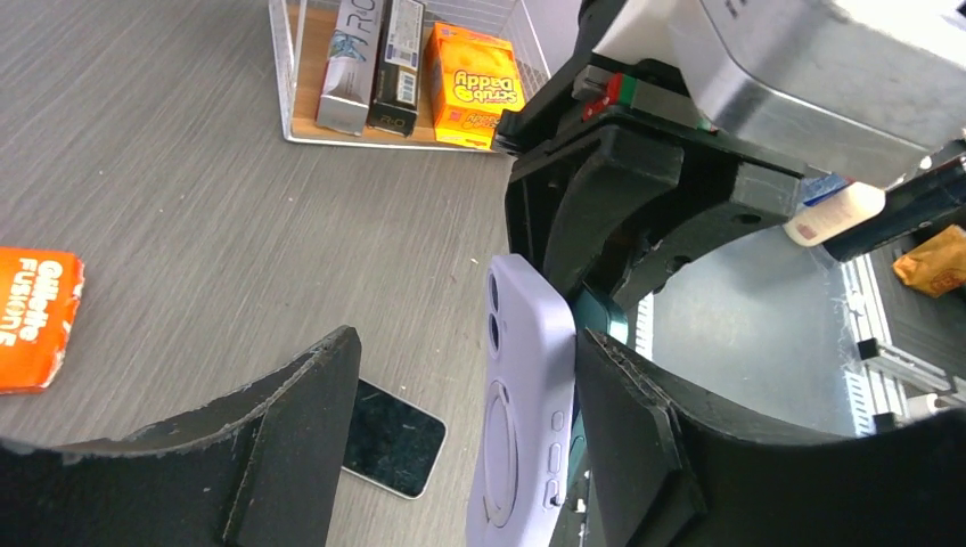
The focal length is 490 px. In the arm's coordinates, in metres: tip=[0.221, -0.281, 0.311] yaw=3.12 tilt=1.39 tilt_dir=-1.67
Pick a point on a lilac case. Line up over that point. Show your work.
Lilac case: at (524, 399)
Spot straight below the gripper: (340, 464)
Error right in the picture ≈ 0.024 m
Error up in the picture ≈ -0.013 m (as if seen from straight overhead; perspective puts the point's pixel above the landing spot)
Picture right, in the arm's axes = (cos(yaw), sin(yaw)) = (cos(3.12), sin(3.12)) = (-1.000, 0.022)
Picture up, in the arm's axes = (-sin(yaw), cos(yaw)) = (-0.022, -1.000)
Move = error right · picture right + error up · picture up = 0.024 · (-1.000, 0.022) + (-0.013) · (-0.022, -1.000) = (-0.024, 0.014) m
Goal = tip + move = (0.221, -0.281) + (-0.024, 0.014) = (0.197, -0.267) m
Distance to move = √((-0.024)² + 0.014²) = 0.028 m
Already lined up (within 0.02 m)? 0.028 ≥ 0.02, so no
